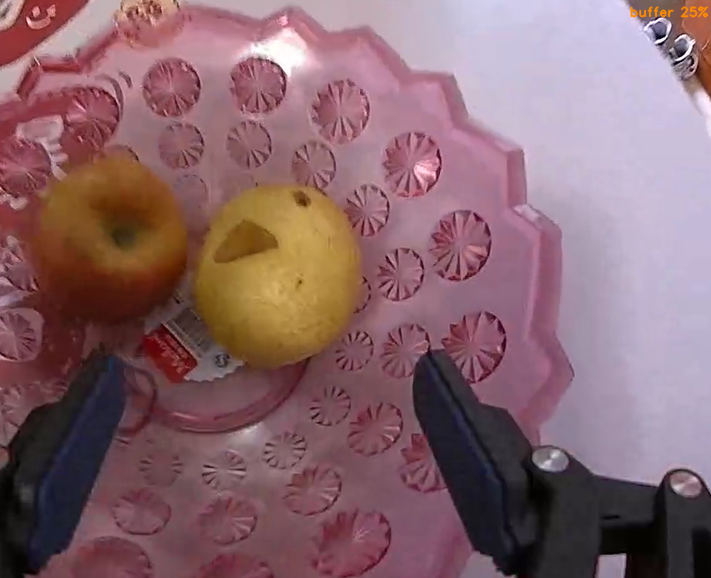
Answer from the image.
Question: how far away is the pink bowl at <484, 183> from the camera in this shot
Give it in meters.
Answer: 0.200 m

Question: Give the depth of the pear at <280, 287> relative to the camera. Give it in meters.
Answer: 0.173 m

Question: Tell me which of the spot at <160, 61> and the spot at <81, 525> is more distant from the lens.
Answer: The spot at <160, 61>

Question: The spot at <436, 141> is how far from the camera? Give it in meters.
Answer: 0.210 m

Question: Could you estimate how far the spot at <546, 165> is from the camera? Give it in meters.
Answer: 0.283 m

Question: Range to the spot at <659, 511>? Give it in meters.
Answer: 0.075 m

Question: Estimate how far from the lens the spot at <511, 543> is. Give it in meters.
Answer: 0.073 m

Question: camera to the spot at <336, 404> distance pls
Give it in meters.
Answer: 0.210 m

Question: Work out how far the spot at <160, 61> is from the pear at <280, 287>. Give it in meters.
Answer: 0.134 m

